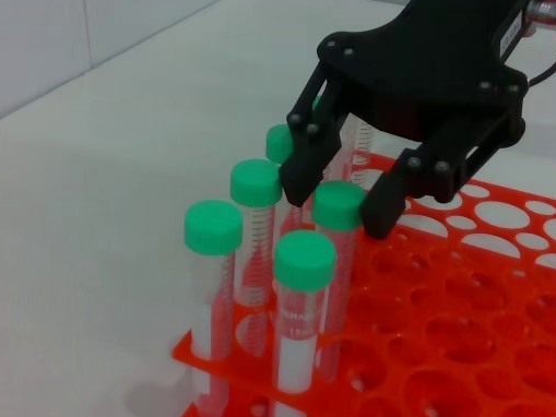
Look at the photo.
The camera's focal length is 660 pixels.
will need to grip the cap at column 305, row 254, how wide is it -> 2.0 centimetres.
